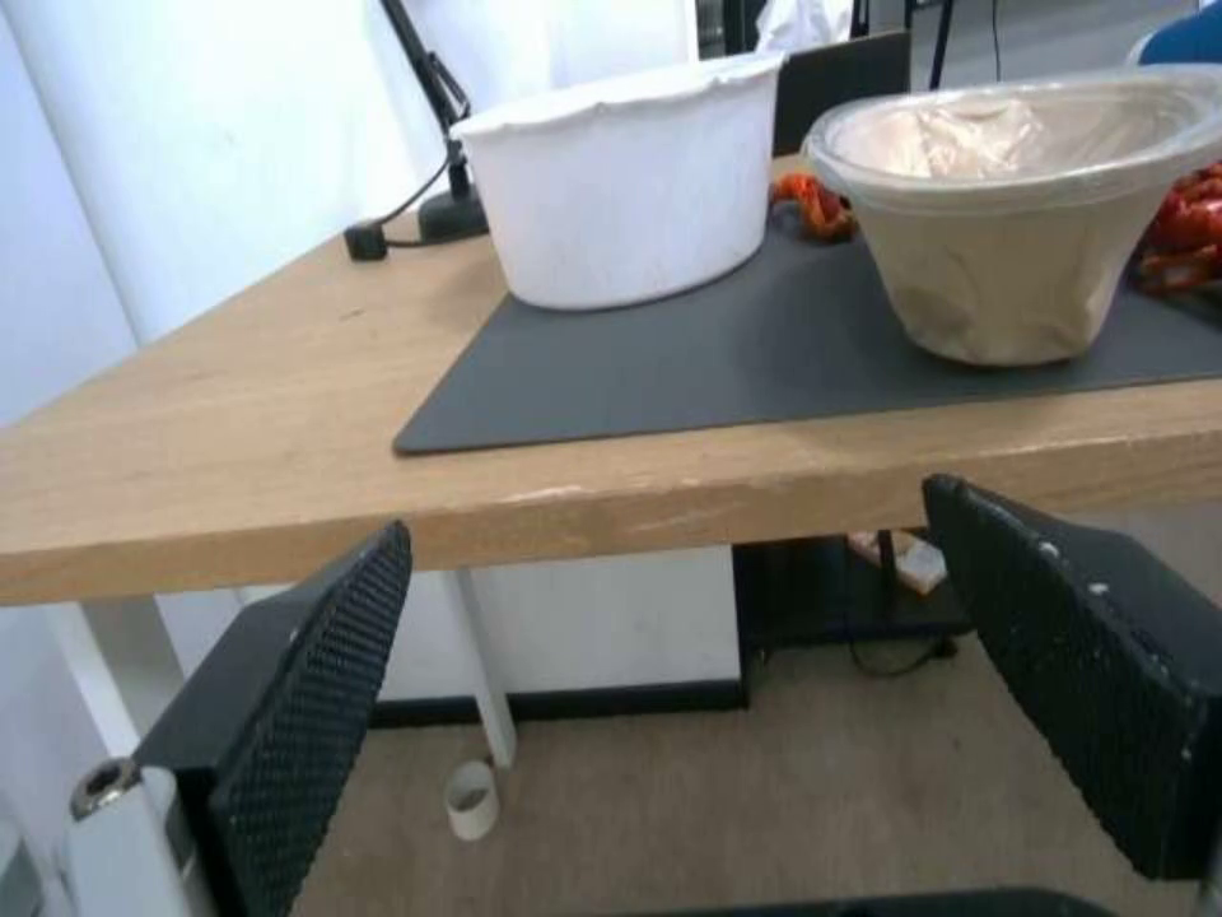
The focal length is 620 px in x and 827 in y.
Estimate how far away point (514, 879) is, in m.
0.965
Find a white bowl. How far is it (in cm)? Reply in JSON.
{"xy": [625, 182], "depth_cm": 33.8}
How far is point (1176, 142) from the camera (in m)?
0.169
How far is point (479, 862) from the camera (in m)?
0.993
